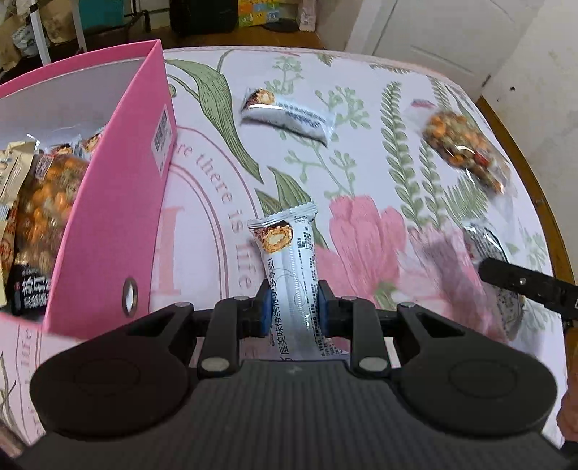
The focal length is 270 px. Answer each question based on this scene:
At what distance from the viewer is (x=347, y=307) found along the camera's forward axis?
0.349 ft

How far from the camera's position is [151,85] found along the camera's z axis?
0.489 feet

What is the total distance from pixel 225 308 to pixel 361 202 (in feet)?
0.590

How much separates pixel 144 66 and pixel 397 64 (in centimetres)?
44.9

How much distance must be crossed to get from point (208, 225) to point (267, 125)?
0.400 ft

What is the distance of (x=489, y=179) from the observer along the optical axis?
27.3 centimetres

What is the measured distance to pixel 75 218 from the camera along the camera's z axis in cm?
8.3

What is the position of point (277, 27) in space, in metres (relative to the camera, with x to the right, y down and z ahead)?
(-0.085, -1.137, 1.271)

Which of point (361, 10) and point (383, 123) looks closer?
point (383, 123)

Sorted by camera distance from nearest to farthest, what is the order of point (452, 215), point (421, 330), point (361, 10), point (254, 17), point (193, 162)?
1. point (421, 330)
2. point (193, 162)
3. point (452, 215)
4. point (361, 10)
5. point (254, 17)

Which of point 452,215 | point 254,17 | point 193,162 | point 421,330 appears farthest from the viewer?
point 254,17

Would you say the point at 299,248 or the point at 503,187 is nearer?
the point at 299,248

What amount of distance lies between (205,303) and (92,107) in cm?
21.1

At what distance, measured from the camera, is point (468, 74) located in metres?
1.154

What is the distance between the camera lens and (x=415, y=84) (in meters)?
0.378

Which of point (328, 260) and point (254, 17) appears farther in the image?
point (254, 17)

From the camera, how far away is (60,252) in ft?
0.239

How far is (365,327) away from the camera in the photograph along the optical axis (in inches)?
3.18

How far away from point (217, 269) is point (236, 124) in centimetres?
14.9

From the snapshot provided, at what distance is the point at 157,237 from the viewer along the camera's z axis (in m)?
0.194

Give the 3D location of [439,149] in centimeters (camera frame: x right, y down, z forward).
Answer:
(18.6, -9.3, 29.8)

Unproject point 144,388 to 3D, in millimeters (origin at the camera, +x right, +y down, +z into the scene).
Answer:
(-34, 38, 47)

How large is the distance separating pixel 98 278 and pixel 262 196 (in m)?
0.149
